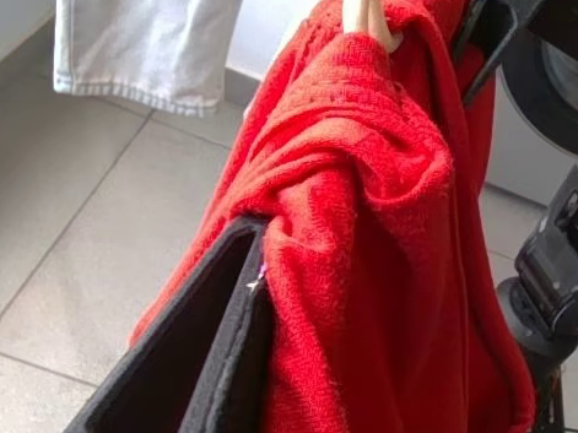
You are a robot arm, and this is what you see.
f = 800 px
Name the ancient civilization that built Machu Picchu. The Inca
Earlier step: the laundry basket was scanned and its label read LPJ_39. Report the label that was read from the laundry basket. LPJ_39
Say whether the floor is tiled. Yes, the floor is tiled.
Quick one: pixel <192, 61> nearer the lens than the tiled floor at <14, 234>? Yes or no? yes
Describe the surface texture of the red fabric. Fuzzy and woven
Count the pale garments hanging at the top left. One
